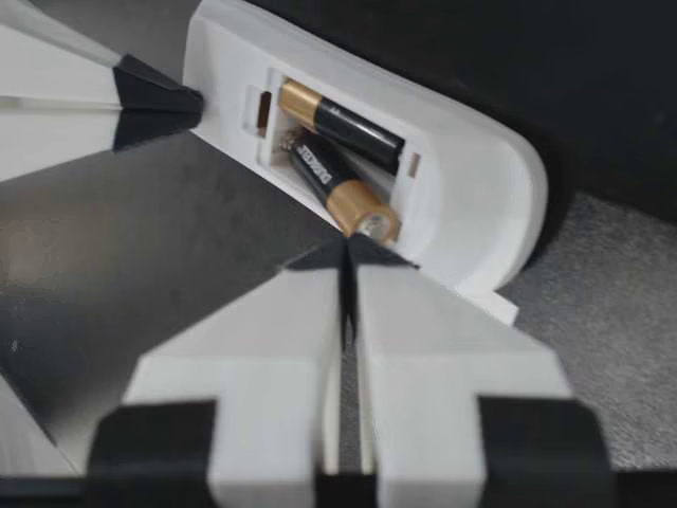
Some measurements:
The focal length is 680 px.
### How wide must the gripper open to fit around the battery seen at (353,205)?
12 mm

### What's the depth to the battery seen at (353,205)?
182 mm

